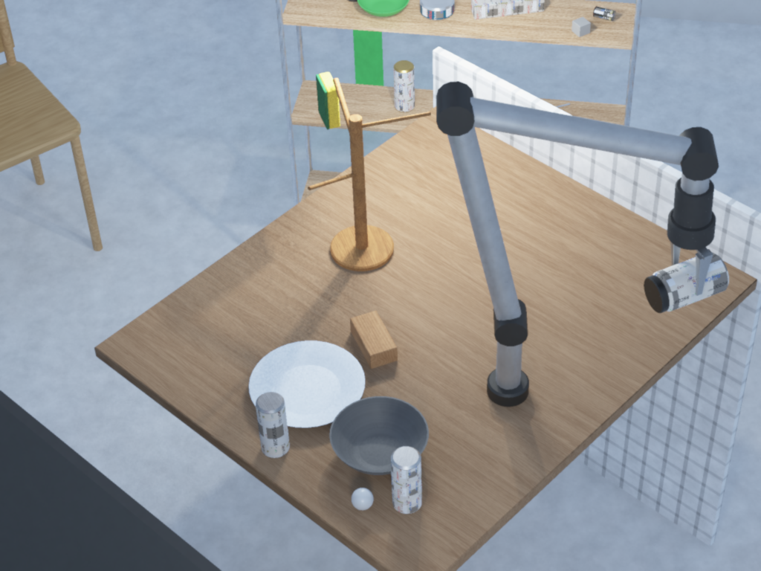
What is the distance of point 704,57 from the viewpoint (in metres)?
5.284

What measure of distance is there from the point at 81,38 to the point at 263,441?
292.9cm

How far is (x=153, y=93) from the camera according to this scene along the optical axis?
17.176 ft

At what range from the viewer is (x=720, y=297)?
3198 millimetres

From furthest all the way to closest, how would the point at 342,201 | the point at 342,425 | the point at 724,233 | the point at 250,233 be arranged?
1. the point at 250,233
2. the point at 342,201
3. the point at 724,233
4. the point at 342,425

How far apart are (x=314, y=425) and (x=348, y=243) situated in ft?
1.682

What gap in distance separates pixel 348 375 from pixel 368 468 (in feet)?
0.755

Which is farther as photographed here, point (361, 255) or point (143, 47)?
point (143, 47)

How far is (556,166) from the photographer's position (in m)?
3.491

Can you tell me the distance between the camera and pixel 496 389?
2.993 meters

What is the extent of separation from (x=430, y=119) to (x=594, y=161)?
0.440 meters

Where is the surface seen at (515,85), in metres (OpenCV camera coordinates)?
(0.447, -0.663, 5.208)

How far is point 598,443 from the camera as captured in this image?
3.964 meters

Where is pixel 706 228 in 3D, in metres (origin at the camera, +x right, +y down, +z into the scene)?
(0.555, -0.097, 2.679)

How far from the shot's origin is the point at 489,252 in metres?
2.742

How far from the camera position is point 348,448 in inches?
115.39

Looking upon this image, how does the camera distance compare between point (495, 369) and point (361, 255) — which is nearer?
point (495, 369)
